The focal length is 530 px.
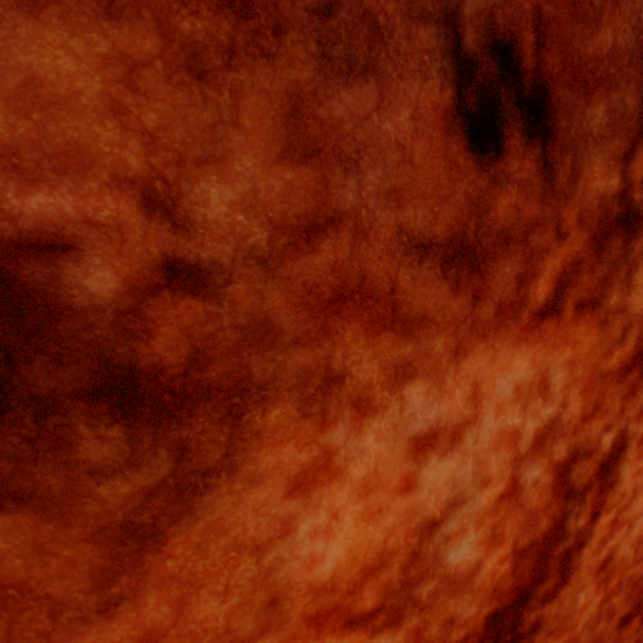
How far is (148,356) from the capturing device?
4.22ft

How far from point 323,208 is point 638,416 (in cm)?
191

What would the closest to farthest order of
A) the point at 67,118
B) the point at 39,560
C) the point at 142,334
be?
the point at 67,118 → the point at 142,334 → the point at 39,560

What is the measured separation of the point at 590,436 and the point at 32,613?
2.02 meters

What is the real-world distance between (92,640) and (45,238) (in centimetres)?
100

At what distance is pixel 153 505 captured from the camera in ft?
4.57

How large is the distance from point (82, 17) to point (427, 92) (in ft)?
2.67

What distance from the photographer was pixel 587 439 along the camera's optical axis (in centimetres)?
220

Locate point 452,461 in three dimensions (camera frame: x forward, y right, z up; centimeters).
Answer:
(185, 47, -48)

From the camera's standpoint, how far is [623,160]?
1.79 metres

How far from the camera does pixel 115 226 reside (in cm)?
121

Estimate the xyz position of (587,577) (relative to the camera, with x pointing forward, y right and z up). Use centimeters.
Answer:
(254, 130, -124)

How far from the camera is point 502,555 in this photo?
7.08 feet

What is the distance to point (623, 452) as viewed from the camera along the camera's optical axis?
2.37 metres

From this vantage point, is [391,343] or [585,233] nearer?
[391,343]

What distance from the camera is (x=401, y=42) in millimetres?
1291

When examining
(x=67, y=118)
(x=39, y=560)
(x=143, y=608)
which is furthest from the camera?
(x=143, y=608)

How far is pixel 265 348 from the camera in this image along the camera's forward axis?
1392mm

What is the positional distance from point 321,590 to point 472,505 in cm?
63

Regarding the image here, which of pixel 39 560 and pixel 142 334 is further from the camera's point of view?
pixel 39 560

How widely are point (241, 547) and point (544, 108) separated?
1577 millimetres

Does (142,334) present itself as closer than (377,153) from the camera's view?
Yes

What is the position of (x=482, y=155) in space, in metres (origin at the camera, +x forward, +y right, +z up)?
(1.51, 0.48, 0.49)
